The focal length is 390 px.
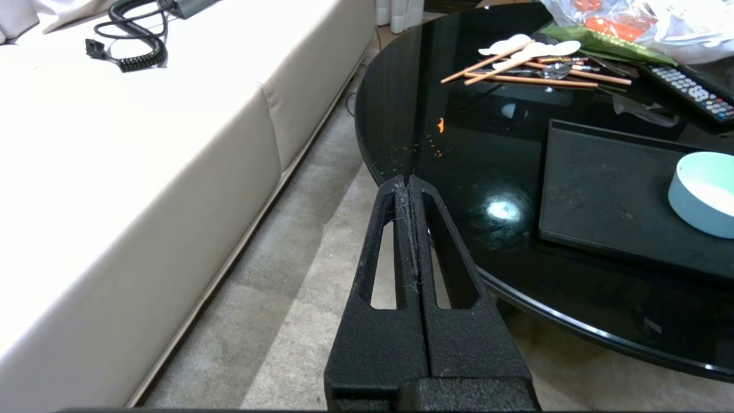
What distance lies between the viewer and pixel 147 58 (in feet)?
2.905

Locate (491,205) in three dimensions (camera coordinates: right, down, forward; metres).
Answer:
(0.165, -0.001, 0.513)

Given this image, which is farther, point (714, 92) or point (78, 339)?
point (714, 92)

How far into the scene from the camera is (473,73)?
76.8 centimetres

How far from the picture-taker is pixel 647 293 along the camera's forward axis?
41.0 centimetres

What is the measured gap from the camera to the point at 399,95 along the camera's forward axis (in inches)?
28.50

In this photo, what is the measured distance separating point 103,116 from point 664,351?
929 millimetres

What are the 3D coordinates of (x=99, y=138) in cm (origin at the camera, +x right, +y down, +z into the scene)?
(-47.7, -12.2, 69.6)

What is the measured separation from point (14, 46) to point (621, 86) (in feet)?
4.600

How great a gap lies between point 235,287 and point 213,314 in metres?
0.080

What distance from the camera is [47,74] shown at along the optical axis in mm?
874

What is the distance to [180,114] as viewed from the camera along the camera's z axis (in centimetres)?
74.6

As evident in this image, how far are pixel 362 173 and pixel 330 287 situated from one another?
1.378 ft

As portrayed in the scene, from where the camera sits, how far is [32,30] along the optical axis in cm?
103.5

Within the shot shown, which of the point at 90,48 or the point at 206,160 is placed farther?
the point at 90,48

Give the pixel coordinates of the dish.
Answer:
(712, 196)

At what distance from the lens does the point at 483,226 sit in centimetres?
48.6

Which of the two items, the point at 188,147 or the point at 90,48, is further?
the point at 90,48
